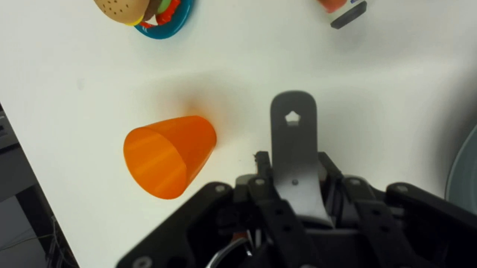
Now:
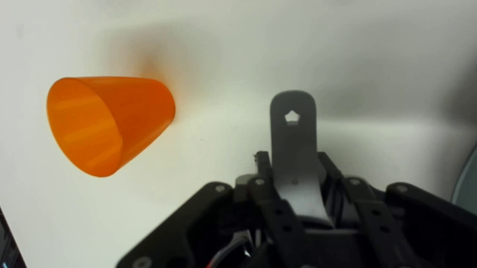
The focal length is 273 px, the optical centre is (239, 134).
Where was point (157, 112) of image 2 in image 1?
[204, 142]
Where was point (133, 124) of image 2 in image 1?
[191, 155]
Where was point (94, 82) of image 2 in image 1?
[159, 127]
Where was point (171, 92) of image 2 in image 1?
[211, 124]
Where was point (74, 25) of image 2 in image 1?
[126, 79]
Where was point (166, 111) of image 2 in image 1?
[209, 139]
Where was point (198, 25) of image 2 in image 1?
[229, 71]
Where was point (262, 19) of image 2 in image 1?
[280, 63]
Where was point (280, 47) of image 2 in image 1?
[296, 82]
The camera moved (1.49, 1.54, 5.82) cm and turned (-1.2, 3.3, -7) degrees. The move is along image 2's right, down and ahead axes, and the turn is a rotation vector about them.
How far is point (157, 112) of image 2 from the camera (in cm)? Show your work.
In image 1: (204, 142)
Lens distortion: small
With the camera's turn undone = (204, 142) rotated by (1.2, -3.3, 7) degrees = (188, 131)
Disparity in x = 188 - 157 = 31 px
Pixels from centre = 188 - 239 = -51 px
Depth = (focal length × move right - pixels from centre × move ahead) / disparity = (273 × 1.49 - (-51) × 5.82) / 31 = (406.77 - (-296.82)) / 31 = 703.59 / 31 = 22.7 cm
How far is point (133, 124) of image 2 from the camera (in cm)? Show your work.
In image 1: (191, 155)
Lens distortion: small
With the camera's turn undone = (191, 155) rotated by (1.2, -3.3, 7) degrees = (173, 142)
Disparity in x = 173 - 133 = 40 px
Pixels from centre = 173 - 239 = -66 px
Depth = (focal length × move right - pixels from centre × move ahead) / disparity = (273 × 1.49 - (-66) × 5.82) / 40 = (406.77 - (-384.12)) / 40 = 790.89 / 40 = 19.8 cm
